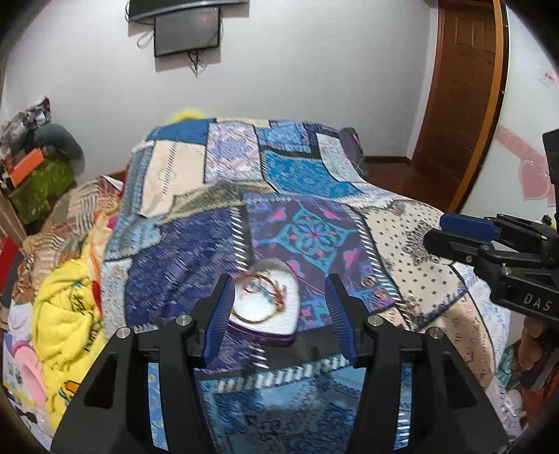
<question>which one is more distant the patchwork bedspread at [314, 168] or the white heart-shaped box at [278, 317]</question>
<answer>the patchwork bedspread</answer>
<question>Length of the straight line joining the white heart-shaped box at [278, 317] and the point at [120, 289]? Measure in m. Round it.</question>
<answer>approx. 0.26 m</answer>
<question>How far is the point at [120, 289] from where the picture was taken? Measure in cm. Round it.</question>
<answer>approx. 26 cm</answer>
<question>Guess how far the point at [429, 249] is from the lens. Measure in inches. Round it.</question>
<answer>approx. 5 in</answer>
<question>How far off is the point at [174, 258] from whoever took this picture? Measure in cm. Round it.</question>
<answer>approx. 27 cm</answer>
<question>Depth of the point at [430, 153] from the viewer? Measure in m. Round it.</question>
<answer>approx. 1.64 m</answer>
